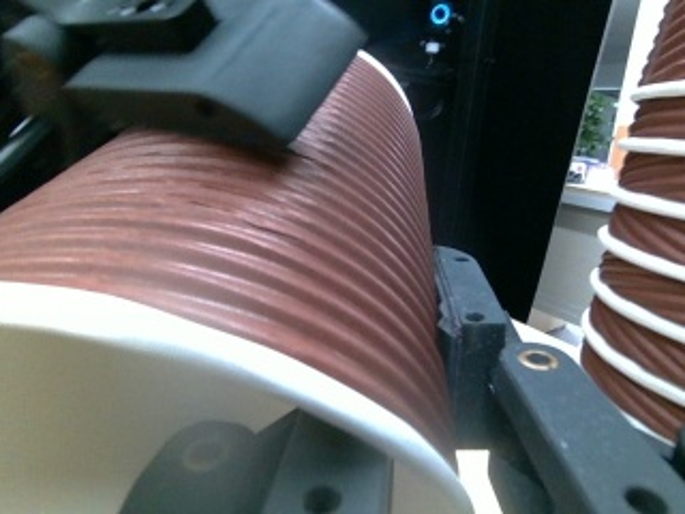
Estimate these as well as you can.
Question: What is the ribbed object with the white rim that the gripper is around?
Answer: It looks like a paper cup with a ribbed outer sleeve.

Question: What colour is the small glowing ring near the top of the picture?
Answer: Bright blue

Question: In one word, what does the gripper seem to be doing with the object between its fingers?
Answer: Grasping

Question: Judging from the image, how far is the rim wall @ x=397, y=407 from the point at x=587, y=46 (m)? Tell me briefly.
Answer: My estimate is 1.289 m.

